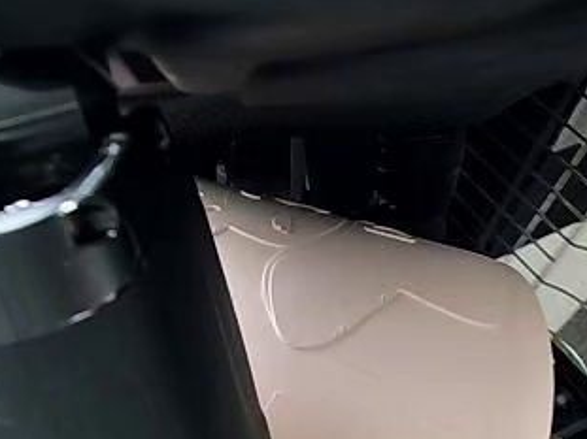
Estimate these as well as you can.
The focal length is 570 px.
Camera-to-spot at pixel column 510, row 317 range in millimeters? 104 mm
Which is nearest the camera out of the spot at pixel column 467, row 298 and the spot at pixel column 53, row 27? the spot at pixel column 53, row 27
Depth estimate for the spot at pixel column 17, row 89, please. In millimeters, please. 53 mm
